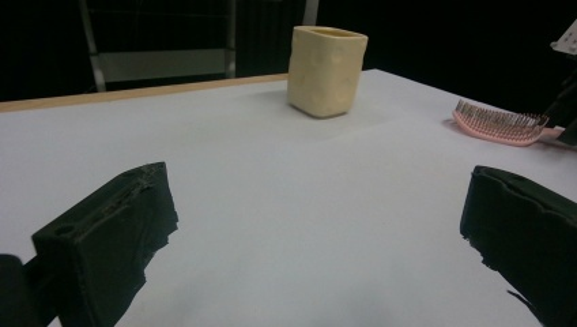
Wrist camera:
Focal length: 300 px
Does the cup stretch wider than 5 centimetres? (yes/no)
yes

